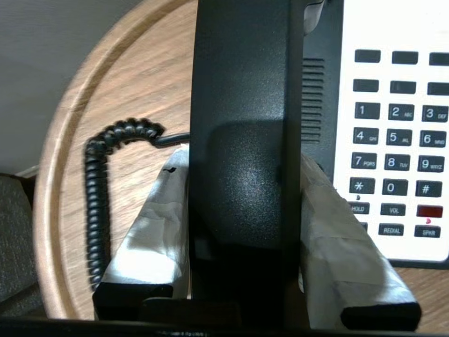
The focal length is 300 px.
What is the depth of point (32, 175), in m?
0.794
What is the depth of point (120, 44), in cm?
23.6
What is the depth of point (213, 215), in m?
0.089
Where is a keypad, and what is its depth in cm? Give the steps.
Position in the image: (399, 137)
Endpoints: (386, 137), (411, 137)
Size in the image = 411 - 386 = 25 px
Real size ≈ 1.5 cm
Distance = focal length * real size / size in the image = 300 * 1.5 / 25 = 18.0 cm
